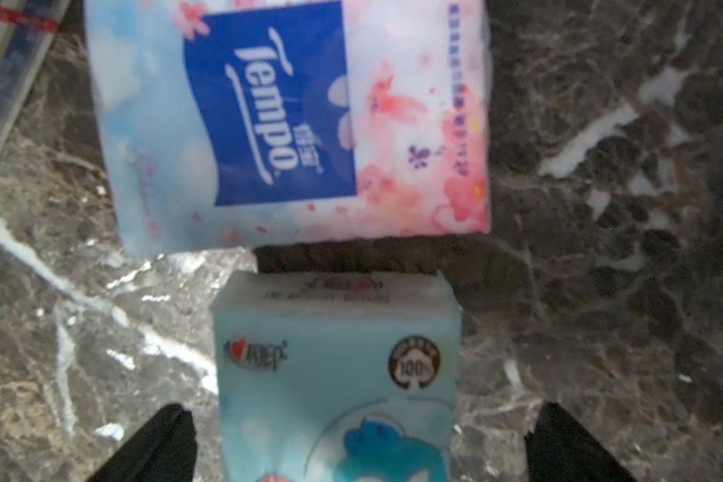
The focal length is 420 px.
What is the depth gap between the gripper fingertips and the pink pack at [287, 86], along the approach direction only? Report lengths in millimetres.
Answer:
12 millimetres
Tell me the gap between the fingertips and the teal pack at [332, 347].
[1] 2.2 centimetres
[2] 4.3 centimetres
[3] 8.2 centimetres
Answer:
1
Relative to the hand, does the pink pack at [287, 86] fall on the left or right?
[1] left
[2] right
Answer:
1
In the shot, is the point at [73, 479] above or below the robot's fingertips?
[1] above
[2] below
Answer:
2
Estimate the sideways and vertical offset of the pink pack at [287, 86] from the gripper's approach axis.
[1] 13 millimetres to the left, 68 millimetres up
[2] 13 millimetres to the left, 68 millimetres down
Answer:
1
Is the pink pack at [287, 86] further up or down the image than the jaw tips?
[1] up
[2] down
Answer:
1
